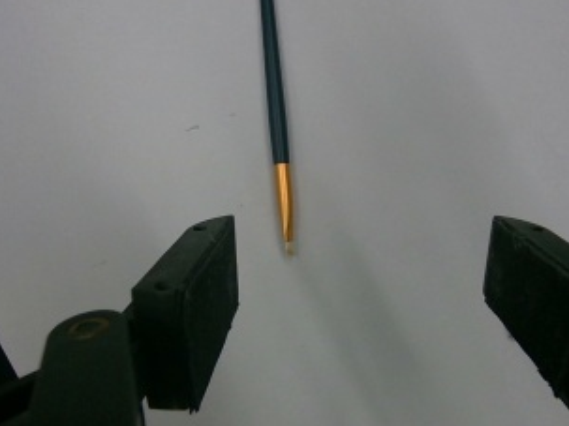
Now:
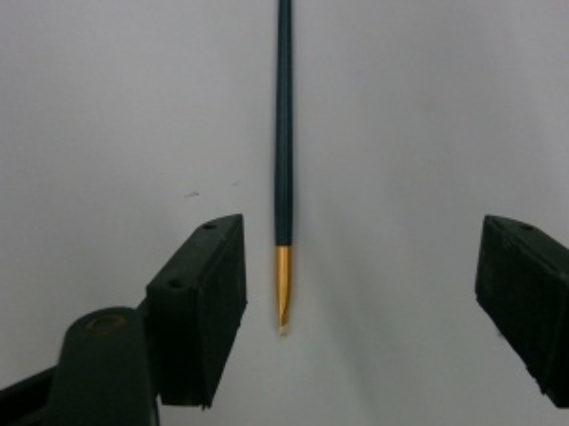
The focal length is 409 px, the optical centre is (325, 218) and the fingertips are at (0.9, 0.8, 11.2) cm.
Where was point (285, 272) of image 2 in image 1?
[285, 187]
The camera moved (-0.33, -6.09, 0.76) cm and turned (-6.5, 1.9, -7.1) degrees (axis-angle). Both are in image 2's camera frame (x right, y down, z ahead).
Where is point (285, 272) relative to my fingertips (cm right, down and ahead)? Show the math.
Match in image 1: (285, 187)
Lens distortion: small
Corrected for the turn = (285, 187) rotated by (6.5, -1.9, 7.1) degrees = (278, 134)
Shift in y = 134 - 272 = -138 px
Pixels from centre = 134 - 218 = -84 px
Depth = (focal length * move down - pixels from centre * move ahead) / shift = (409 * (-6.09) - (-84) * 0.76) / (-138) = (-2490.81 - (-63.84)) / (-138) = -2426.97 / (-138) = 17.6 cm
Right of the camera = (x - centre x) * depth / focal length = (285 - 325) * 17.6 / 409 = -1.7 cm
Down from the camera = (y - centre y) * depth / focal length = (272 - 218) * 17.6 / 409 = 2.3 cm
Offset = (right, down, depth) - fingertips = (-1.7, 2.3, 17.6) - (0.9, 0.8, 11.2) = (-2.6, 1.5, 6.4) cm
Between the fingers? no
